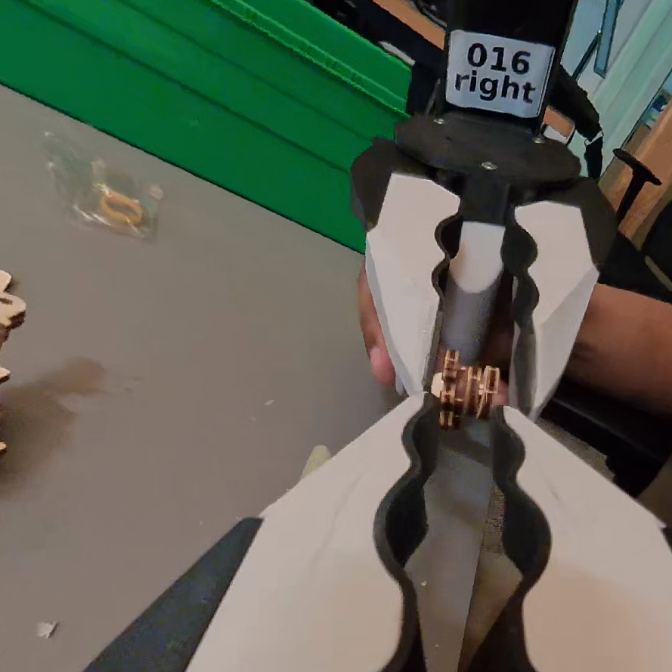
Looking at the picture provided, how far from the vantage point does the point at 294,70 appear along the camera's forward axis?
0.423m

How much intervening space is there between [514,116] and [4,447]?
0.219 metres

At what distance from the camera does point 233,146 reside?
17.88 inches

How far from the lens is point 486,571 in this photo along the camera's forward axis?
0.260 meters

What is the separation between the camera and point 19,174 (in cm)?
37.1

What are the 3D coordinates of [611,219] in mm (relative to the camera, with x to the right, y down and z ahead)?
(101, -41, 214)

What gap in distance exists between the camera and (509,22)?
236 mm

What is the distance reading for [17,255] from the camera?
31.4 centimetres

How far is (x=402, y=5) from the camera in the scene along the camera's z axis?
5.188ft

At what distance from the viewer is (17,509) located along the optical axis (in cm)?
20.4

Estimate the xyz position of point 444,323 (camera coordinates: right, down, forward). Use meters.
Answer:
(0.047, -0.003, 0.244)

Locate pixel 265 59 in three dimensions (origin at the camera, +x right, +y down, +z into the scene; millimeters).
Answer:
(-30, -155, 421)

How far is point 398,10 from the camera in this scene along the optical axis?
1.571 m
